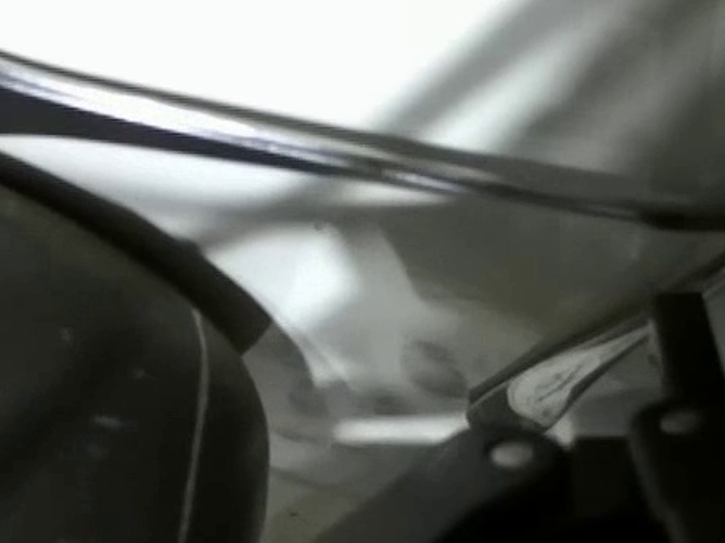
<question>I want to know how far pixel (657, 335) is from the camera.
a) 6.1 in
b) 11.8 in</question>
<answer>a) 6.1 in</answer>
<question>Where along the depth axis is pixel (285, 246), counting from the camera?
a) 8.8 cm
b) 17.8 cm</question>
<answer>b) 17.8 cm</answer>
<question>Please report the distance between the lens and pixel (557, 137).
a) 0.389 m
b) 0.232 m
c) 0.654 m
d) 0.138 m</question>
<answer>d) 0.138 m</answer>
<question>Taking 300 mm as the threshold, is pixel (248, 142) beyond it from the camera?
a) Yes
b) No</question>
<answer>b) No</answer>
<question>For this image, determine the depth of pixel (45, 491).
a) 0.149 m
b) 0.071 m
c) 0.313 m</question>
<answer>a) 0.149 m</answer>
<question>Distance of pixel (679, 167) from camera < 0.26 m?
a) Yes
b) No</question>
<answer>a) Yes</answer>
